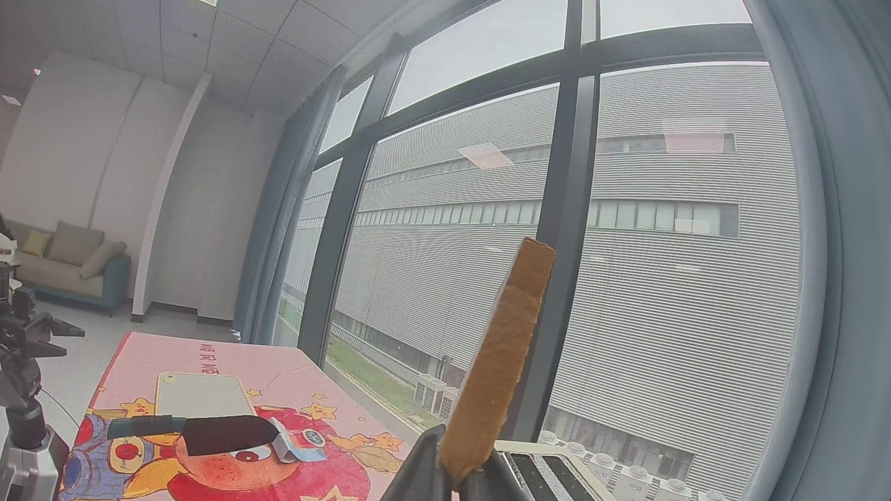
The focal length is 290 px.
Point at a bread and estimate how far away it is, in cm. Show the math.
Pixel: (499, 361)
Opposite edges: (475, 355), (521, 373)
Apparent size = √((521 − 475)² + (373 − 355)²) = 49 px
Real size ≈ 1.3 cm
Distance from the camera = focal length × real size ÷ apparent size = 290 × 1.3 ÷ 49 = 7.7 cm
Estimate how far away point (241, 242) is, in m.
3.152
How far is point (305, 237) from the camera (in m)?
2.155
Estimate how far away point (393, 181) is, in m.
1.500
